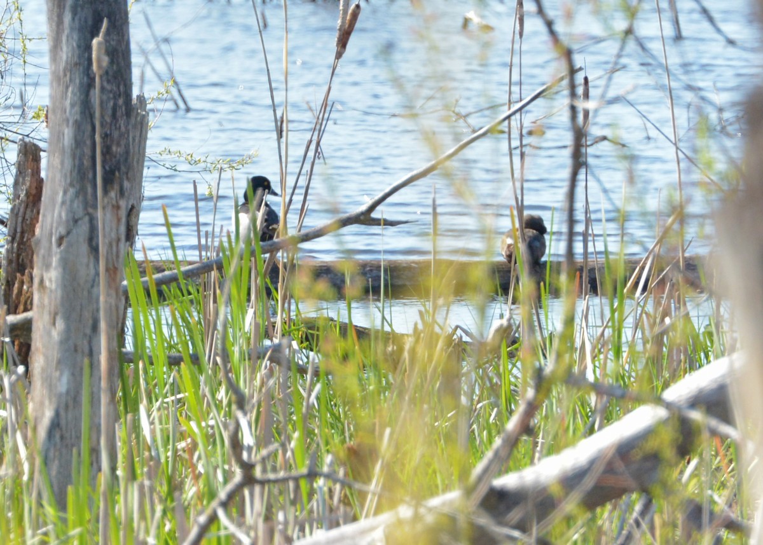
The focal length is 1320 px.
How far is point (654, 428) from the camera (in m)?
3.714
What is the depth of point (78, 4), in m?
5.019
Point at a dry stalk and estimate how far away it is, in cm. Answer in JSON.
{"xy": [103, 320], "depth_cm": 427.8}
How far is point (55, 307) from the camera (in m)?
5.178
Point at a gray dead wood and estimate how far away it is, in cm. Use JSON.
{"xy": [568, 470], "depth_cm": 367.4}
